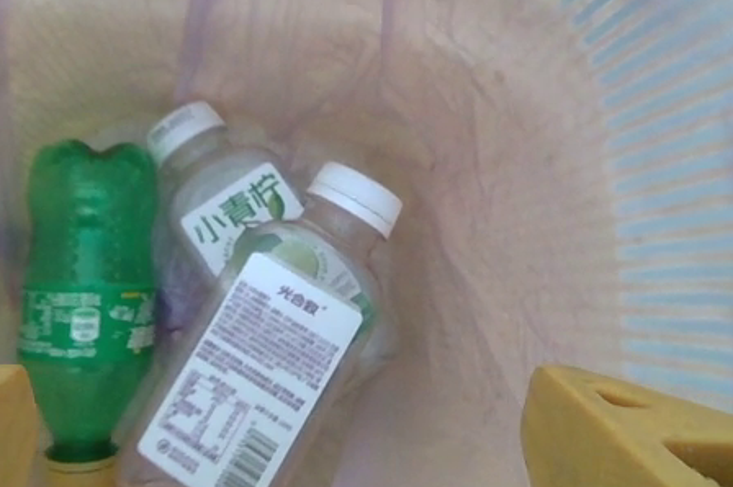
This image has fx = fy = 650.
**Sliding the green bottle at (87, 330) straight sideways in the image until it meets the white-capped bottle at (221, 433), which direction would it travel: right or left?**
right

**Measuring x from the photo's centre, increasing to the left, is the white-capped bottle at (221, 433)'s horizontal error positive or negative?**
positive

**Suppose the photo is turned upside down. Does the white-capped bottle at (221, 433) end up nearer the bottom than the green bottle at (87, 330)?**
no

